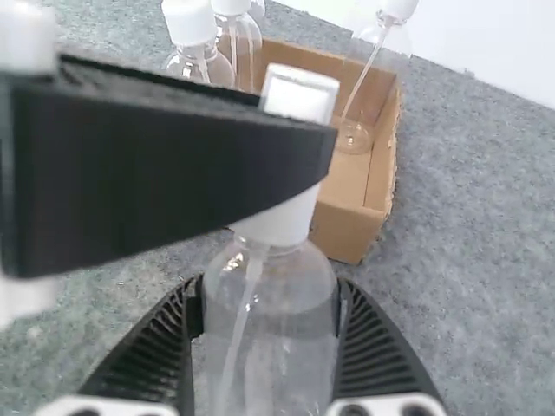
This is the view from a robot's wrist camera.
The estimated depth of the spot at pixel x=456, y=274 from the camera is 263 millimetres.
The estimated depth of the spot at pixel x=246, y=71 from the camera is 263 millimetres.
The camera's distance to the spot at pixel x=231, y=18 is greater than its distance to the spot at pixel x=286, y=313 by 113 millimetres.
